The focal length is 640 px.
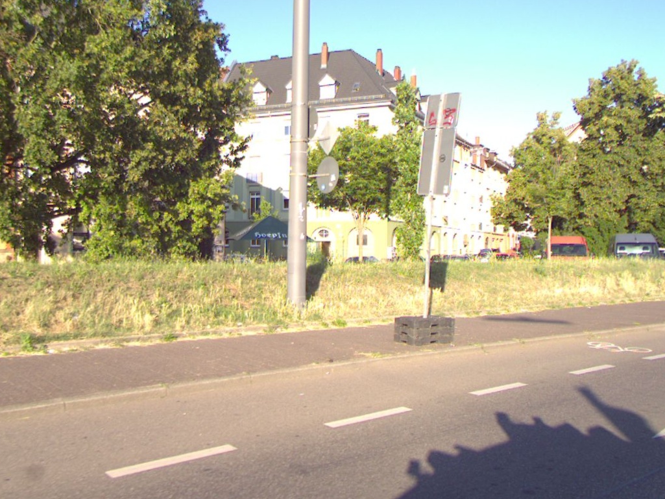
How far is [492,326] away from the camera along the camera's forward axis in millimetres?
11289

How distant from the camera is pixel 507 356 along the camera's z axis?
889cm

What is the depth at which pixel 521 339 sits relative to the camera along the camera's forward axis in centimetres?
1006

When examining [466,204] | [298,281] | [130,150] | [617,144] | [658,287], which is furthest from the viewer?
[466,204]

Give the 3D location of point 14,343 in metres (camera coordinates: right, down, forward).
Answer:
(-3.80, 1.08, 7.27)

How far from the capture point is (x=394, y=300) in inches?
503

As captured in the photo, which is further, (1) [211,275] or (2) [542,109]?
(2) [542,109]

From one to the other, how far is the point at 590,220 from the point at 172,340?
153ft

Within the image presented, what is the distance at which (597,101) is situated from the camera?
51.2 metres

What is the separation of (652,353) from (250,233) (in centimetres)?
2267

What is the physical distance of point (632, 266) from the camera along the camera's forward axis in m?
22.1

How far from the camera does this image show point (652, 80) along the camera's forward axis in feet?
167

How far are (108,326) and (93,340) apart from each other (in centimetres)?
54

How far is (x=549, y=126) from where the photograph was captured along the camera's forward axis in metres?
55.2

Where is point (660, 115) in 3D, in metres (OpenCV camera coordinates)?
(23.05, -9.25, 49.68)

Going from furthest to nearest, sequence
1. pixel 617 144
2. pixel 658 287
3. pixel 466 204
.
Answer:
pixel 466 204 → pixel 617 144 → pixel 658 287

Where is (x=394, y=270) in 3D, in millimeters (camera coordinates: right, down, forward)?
(1301, 434, 14542)

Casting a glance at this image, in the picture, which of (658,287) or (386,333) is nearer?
(386,333)

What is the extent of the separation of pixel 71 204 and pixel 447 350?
1431cm

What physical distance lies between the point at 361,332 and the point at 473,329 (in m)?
2.00

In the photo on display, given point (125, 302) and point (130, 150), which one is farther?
point (130, 150)

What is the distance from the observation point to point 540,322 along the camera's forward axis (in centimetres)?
1215

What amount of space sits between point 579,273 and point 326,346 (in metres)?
12.9
